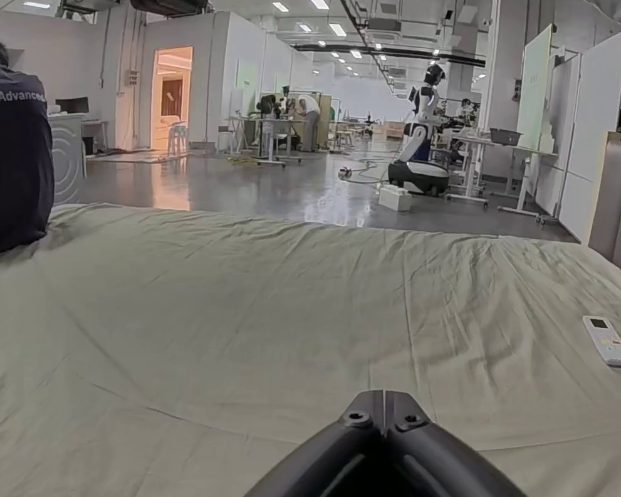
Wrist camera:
Query: How far away does the point at (x=118, y=450) sit from the point where this was shot (centimeters)?
Result: 29.6 centimeters.
Query: What's the range from the camera to the point at (x=554, y=365) (centimeters)?
Result: 40.5 centimeters.
Query: Need the camera-distance difference: the point at (x=437, y=34) minus the point at (x=286, y=265). Answer in centimeters.
Result: 537.4 centimeters.
Query: Give the depth of the point at (x=421, y=178) relative to the camera. Answer in centimeters.
Result: 379.9 centimeters.
Query: How far off is the point at (x=564, y=318) from whoever took this picture (centimeters)?
Result: 51.3 centimeters.
Query: Quick sanity check: the point at (x=294, y=48) more than 500 centimeters out from the camera? Write 1 for yes and 0 for no.
Result: 1
Query: Estimate, in the real 3D scene, the distance from the point at (x=564, y=318) to the point at (x=286, y=265). Answer in centimeters.
Result: 55.9 centimeters.
